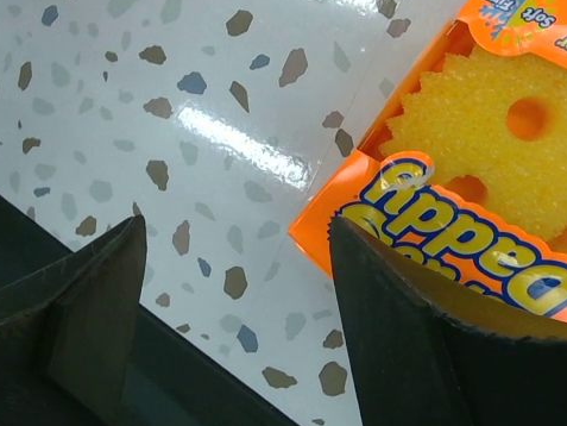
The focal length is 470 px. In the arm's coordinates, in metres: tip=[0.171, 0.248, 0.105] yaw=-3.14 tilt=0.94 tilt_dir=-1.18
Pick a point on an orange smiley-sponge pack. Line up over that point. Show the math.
Orange smiley-sponge pack: pixel (478, 171)
Going straight down, the gripper lands at: (295, 212)
Error right in the image ≈ 0.069 m
Error up in the image ≈ 0.018 m
Image right, in the arm's axes = (cos(yaw), sin(yaw)) = (cos(-3.14), sin(-3.14)) = (-1.000, -0.002)
Image up, in the arm's axes = (-sin(yaw), cos(yaw)) = (0.002, -1.000)
Move = error right · image right + error up · image up = 0.069 · (-1.000, -0.002) + 0.018 · (0.002, -1.000) = (-0.069, -0.018) m
New position = tip + move = (0.171, 0.248) + (-0.069, -0.018) = (0.102, 0.230) m
Length of the move = √((-0.069)² + (-0.018)²) = 0.071 m
Already lined up (within 0.02 m)? 0.071 ≥ 0.02, so no
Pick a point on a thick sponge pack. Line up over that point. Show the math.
Thick sponge pack: pixel (518, 126)
Going straight down, the gripper lands at: (295, 212)
Error right in the image ≈ 0.081 m
Error up in the image ≈ 0.034 m
Image right, in the arm's axes = (cos(yaw), sin(yaw)) = (cos(-3.14), sin(-3.14)) = (-1.000, -0.002)
Image up, in the arm's axes = (-sin(yaw), cos(yaw)) = (0.002, -1.000)
Move = error right · image right + error up · image up = 0.081 · (-1.000, -0.002) + 0.034 · (0.002, -1.000) = (-0.081, -0.034) m
New position = tip + move = (0.171, 0.248) + (-0.081, -0.034) = (0.090, 0.214) m
Length of the move = √((-0.081)² + (-0.034)²) = 0.088 m
Already lined up (within 0.02 m)? 0.088 ≥ 0.02, so no
